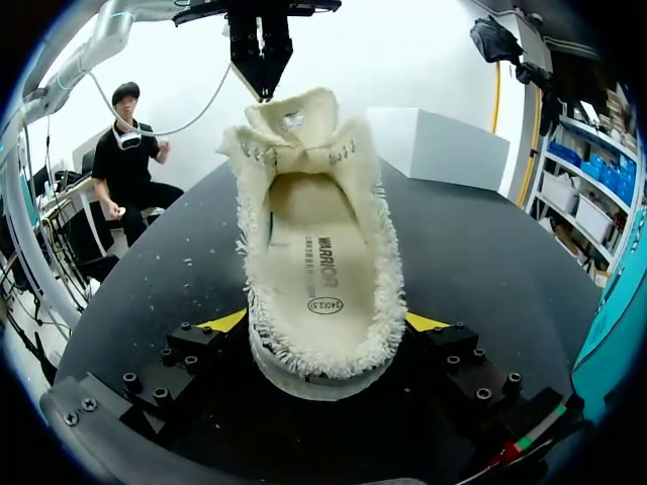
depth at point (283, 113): 16 cm
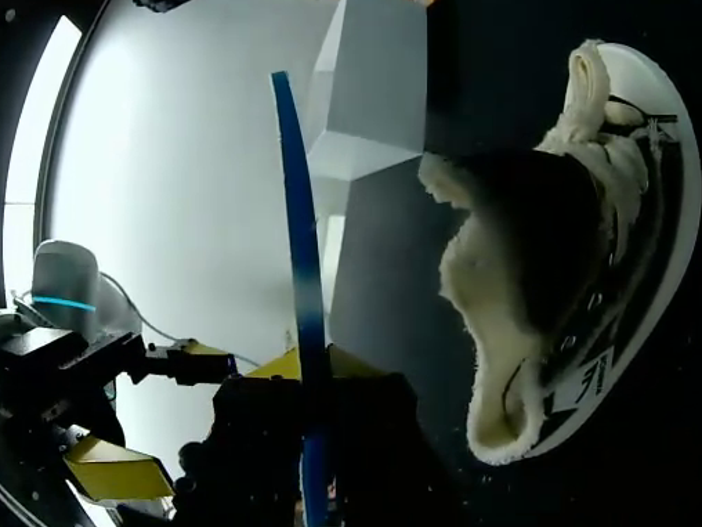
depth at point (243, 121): 134 cm
